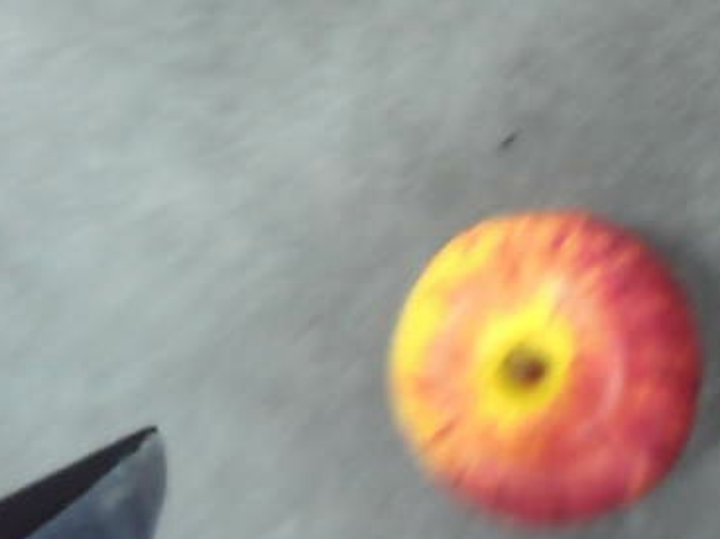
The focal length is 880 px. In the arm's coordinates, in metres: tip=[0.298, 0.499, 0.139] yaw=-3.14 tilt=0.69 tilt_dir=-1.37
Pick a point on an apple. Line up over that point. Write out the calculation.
Apple: pixel (547, 360)
Spot straight below the gripper: (520, 483)
Gap right in the picture ≈ 0.007 m
Gap up in the picture ≈ 0.025 m
Picture right, in the arm's axes = (cos(yaw), sin(yaw)) = (cos(-3.14), sin(-3.14)) = (-1.000, -0.002)
Picture up, in the arm's axes = (-sin(yaw), cos(yaw)) = (0.002, -1.000)
Move = gap right · picture right + gap up · picture up = 0.007 · (-1.000, -0.002) + 0.025 · (0.002, -1.000) = (-0.007, -0.025) m
Goal = tip + move = (0.298, 0.499) + (-0.007, -0.025) = (0.291, 0.474) m
Length of the move = √((-0.007)² + (-0.025)²) = 0.026 m
Lined up before the move (within 0.02 m)? 0.026 ≥ 0.02, so no
